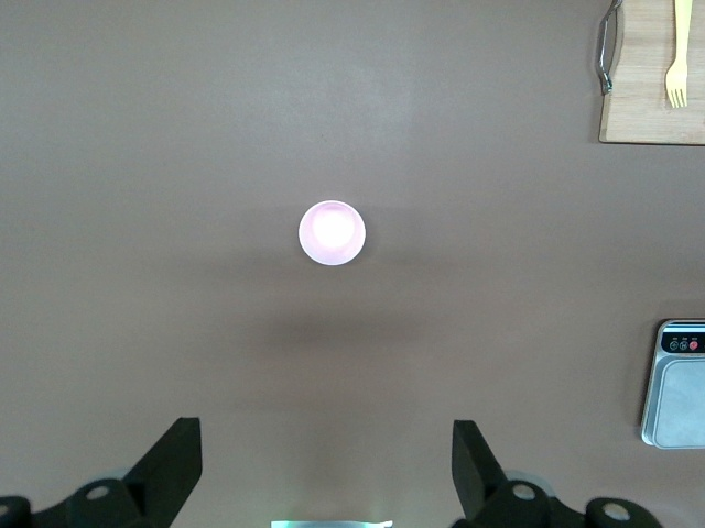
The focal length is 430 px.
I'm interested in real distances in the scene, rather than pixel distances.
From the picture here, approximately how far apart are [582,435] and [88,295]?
760 mm

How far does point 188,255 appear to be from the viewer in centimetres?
57.6

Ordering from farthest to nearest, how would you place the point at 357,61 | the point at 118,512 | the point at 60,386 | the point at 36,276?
the point at 60,386 > the point at 36,276 > the point at 357,61 > the point at 118,512

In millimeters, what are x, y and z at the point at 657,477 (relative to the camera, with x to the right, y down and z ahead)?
(488, 339, 686)

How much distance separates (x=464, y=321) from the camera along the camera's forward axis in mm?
613

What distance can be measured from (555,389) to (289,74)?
0.59 meters

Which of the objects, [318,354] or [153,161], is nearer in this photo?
[153,161]

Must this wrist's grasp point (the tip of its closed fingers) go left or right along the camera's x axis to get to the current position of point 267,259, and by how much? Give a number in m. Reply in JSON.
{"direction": "left", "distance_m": 0.110}

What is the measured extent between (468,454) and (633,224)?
595mm

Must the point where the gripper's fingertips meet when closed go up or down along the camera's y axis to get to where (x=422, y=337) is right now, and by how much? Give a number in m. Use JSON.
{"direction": "down", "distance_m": 0.036}

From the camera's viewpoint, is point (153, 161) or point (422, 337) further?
point (422, 337)

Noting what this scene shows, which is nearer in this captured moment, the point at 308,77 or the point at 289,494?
the point at 308,77

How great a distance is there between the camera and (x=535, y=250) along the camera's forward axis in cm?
59.3

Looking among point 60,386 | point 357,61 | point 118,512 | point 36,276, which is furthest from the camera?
point 60,386

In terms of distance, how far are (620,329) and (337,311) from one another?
0.42m

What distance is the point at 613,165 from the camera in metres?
0.57

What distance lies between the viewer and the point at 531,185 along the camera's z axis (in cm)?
57.2

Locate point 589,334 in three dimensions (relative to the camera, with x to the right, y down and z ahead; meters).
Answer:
(0.345, 0.098, 0.625)

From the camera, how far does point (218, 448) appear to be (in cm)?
64.5

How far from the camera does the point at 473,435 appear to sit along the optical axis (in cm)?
13.4

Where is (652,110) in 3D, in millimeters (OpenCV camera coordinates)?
(387, -207, 551)

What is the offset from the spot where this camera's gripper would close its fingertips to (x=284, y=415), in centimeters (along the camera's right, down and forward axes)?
(-9.6, 15.7, 47.2)

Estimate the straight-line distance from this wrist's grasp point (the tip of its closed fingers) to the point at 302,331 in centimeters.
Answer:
44.8

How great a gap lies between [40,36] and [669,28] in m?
0.77

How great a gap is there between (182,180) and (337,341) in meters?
0.30

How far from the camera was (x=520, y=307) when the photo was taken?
61.1 centimetres

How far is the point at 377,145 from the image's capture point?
552 millimetres
